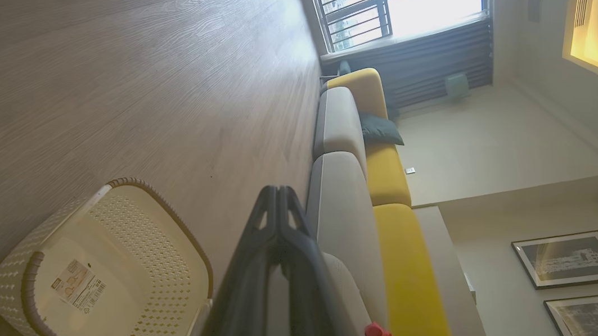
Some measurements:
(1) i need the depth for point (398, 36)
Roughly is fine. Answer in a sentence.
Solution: It's about 3.5m away.
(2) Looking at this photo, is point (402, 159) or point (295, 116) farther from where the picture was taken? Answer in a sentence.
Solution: That would be point (402, 159).
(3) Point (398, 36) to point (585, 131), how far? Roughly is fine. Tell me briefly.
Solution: Roughly 2.2m in a straight line.
